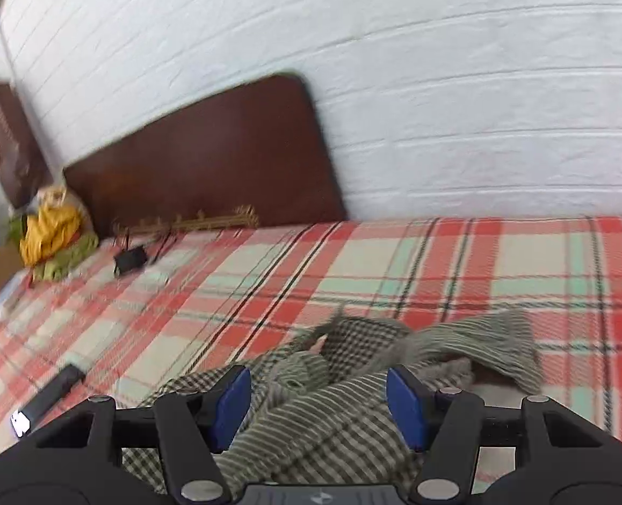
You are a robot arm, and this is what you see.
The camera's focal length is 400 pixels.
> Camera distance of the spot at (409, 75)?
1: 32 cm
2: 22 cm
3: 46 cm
3
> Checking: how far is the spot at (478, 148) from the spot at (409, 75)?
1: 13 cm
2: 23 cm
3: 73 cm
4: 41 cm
1
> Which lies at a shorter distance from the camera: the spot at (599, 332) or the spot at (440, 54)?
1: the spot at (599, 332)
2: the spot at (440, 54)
1
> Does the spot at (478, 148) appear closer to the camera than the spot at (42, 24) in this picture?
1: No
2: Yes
2
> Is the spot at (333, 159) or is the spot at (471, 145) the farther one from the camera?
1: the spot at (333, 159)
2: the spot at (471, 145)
1
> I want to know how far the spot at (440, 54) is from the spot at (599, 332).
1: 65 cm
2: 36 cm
2
